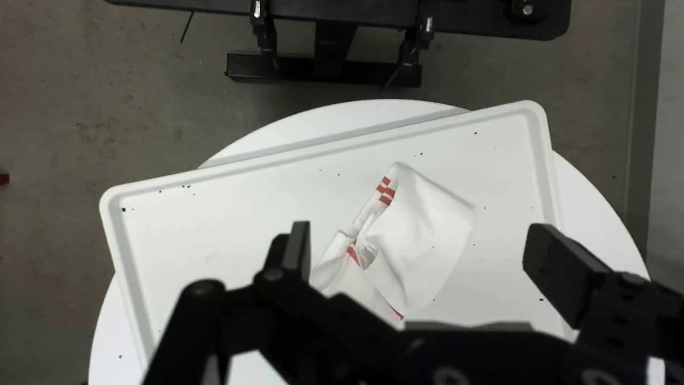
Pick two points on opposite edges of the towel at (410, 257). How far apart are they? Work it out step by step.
Physical span ≈ 16.4 cm
Edge pixels: (355, 219), (445, 281)
Apparent span = √((445 - 355)² + (281 - 219)²) = 109 px
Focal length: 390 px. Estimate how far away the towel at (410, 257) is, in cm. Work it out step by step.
Distance = focal length · physical span / apparent span = 390 · 16.4 / 109 = 58.7 cm
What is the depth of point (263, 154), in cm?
59.4
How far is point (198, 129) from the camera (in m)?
1.380
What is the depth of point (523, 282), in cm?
61.3
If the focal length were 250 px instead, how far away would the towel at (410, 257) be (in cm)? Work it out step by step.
Distance = focal length · physical span / apparent span = 250 · 16.4 / 109 = 37.6 cm
